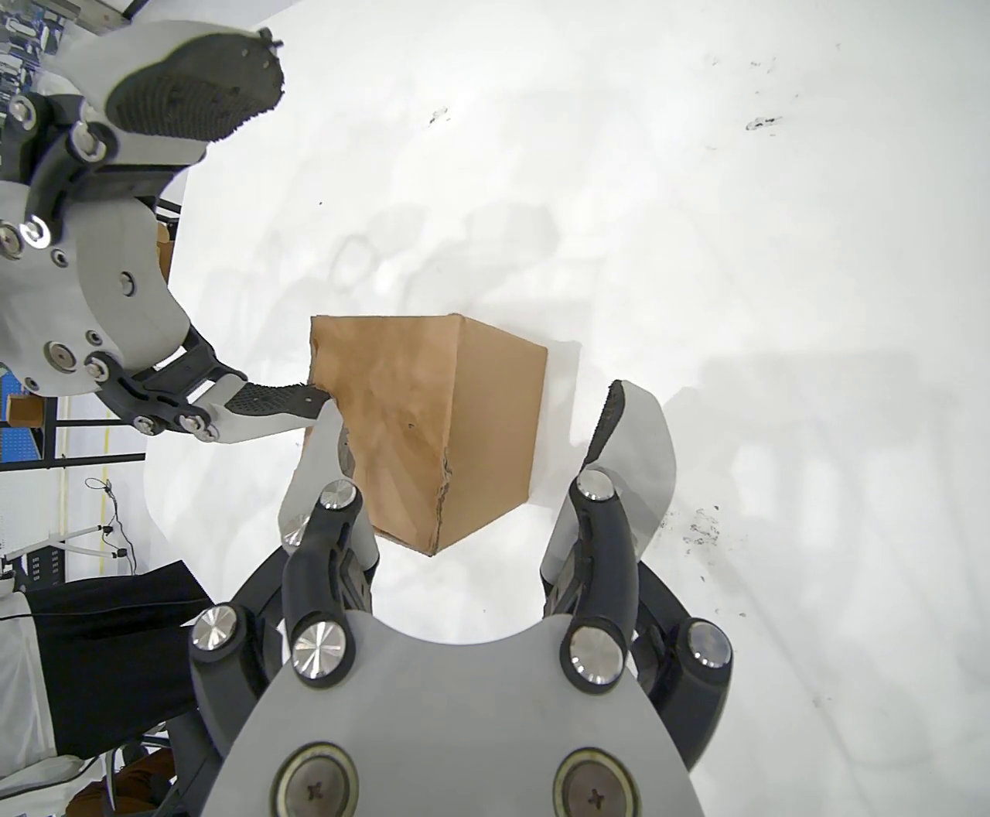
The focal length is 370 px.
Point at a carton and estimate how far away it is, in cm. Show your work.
Pixel: (431, 418)
Edge pixels: (428, 316), (428, 555)
Span in the image = 555 − 316 = 239 px
Physical span ≈ 7.9 cm
Distance from the camera = focal length × physical span ÷ span in the image = 370 × 7.9 ÷ 239 = 12.2 cm
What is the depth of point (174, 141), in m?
0.106
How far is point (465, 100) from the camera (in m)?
0.214
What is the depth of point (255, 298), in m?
0.332
